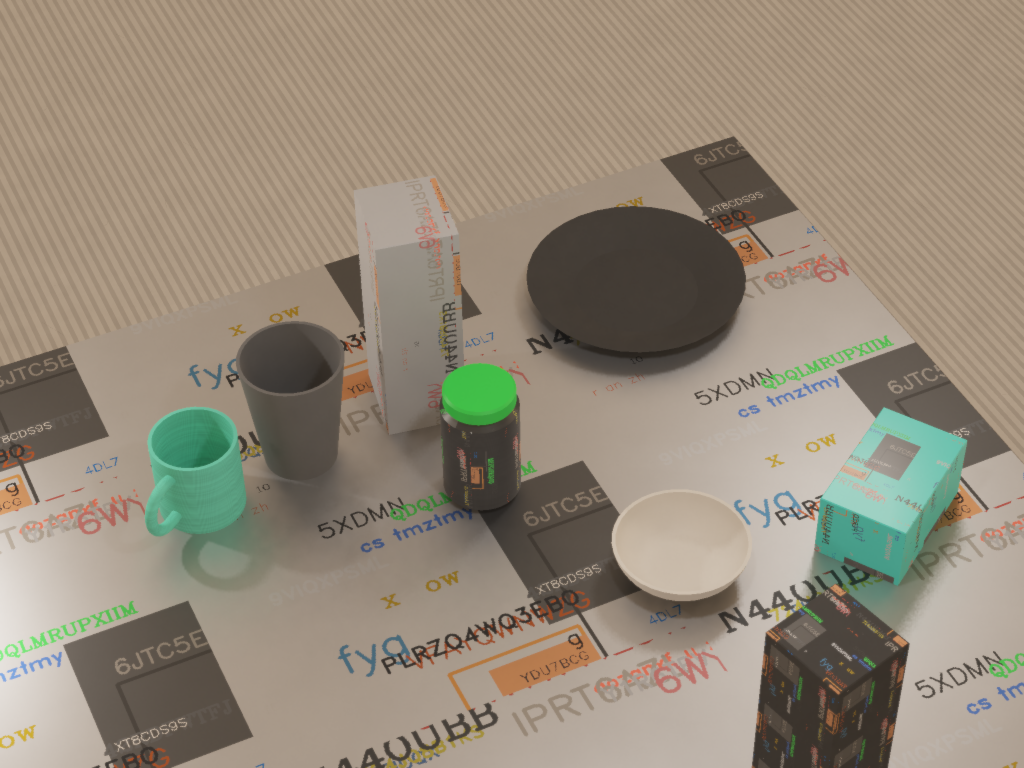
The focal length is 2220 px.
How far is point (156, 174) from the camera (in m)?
3.638
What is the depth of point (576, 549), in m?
1.810
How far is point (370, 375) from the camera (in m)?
1.947
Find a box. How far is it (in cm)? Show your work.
Position in the image: (889, 495)
Edge pixels: (846, 562), (932, 427)
Size in pixels = √((932 - 846)² + (562 - 427)²) = 160 px
True size ≈ 13.4 cm
Distance = focal length · true size / size in pixels = 2220 · 13.4 / 160 = 185.9 cm
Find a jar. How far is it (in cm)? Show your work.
Position in the image: (480, 436)
Edge pixels: (478, 363), (482, 509)
Size in pixels = √((482 - 478)² + (509 - 363)²) = 146 px
True size ≈ 12.4 cm
Distance = focal length · true size / size in pixels = 2220 · 12.4 / 146 = 188.5 cm
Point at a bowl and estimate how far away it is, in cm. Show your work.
Position in the image: (681, 544)
Edge pixels: (612, 545), (751, 545)
Size in pixels = 751 - 612 = 139 px
True size ≈ 11.1 cm
Distance = focal length · true size / size in pixels = 2220 · 11.1 / 139 = 177.3 cm
